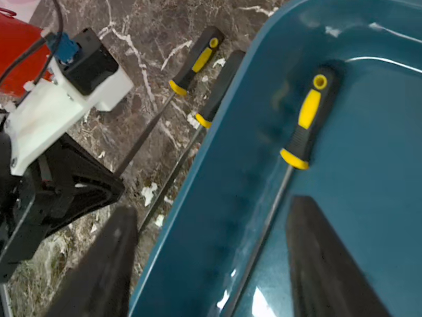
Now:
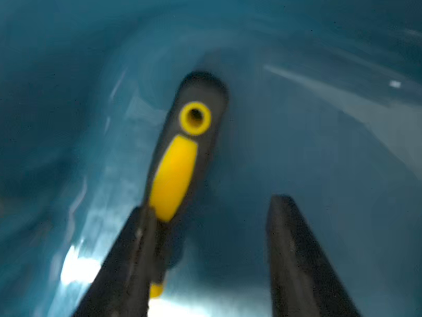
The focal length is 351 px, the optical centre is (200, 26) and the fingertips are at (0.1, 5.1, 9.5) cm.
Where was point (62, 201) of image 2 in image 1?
[287, 127]
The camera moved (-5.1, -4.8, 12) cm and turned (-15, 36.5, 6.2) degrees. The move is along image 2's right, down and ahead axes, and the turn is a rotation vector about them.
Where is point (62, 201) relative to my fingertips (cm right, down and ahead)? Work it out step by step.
Same point in image 1: (287, 127)
Lens distortion: small
With the camera's turn undone = (287, 127) rotated by (15, -36.5, -6.2) degrees = (60, 35)
Disparity in y = 35 − 201 = -166 px
Pixels from centre = 35 − 26 = 9 px
Depth = (focal length × move down − pixels from centre × move ahead) ÷ disparity = (351 × (-4.8) − 9 × 12) ÷ (-166) = (-1684.8 − 108) ÷ (-166) = -1792.8 ÷ (-166) = 10.8 cm
Right of the camera ≈ -4.2 cm
Down from the camera ≈ 5.0 cm
Offset = (right, down, depth) − fingertips = (-4.2, 5.0, 10.8) − (0.1, 5.1, 9.5) = (-4.3, -0.1, 1.3) cm
Would closing now pinch that exact spot? maybe
